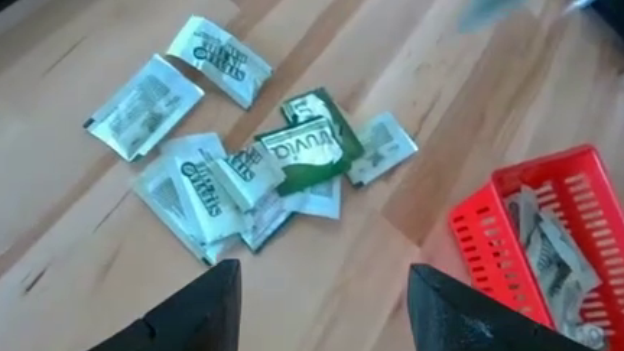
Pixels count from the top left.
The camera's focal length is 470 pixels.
Q: What is the distance between the basket located at x=553, y=252 and the point at x=579, y=59, measured point to point?
(A) 23.8 centimeters
(B) 51.7 centimeters
A: A
Q: What is the distance between the point at x=392, y=94 and the point at x=435, y=188, measured point to point?
(A) 7.5 centimeters
(B) 14.4 centimeters
A: A
Q: What is the distance between the point at x=412, y=129 and the point at x=61, y=150, measured point to point?
(A) 35.5 centimeters
(B) 23.1 centimeters
A: B
